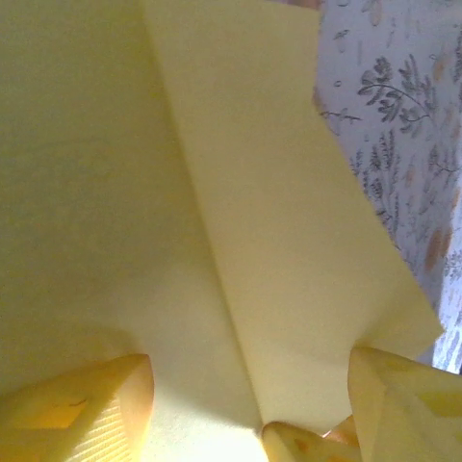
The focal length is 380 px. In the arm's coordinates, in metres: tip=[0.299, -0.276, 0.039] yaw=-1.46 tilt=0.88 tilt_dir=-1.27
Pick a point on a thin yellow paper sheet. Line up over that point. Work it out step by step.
Thin yellow paper sheet: at (316, 279)
Going straight down, the gripper lands at: (188, 335)
Error right in the image ≈ 0.029 m
Error up in the image ≈ 0.014 m
Image right, in the arm's axes = (cos(yaw), sin(yaw)) = (cos(-1.46), sin(-1.46)) = (0.111, -0.994)
Image up, in the arm's axes = (-sin(yaw), cos(yaw)) = (0.994, 0.111)
Move = error right × image right + error up × image up = 0.029 × (0.111, -0.994) + 0.014 × (0.994, 0.111) = (0.017, -0.027) m
Goal = tip + move = (0.299, -0.276) + (0.017, -0.027) = (0.316, -0.303) m
Length of the move = √(0.017² + (-0.027)²) = 0.032 m
Already lined up (within 0.02 m)? 0.032 ≥ 0.02, so no
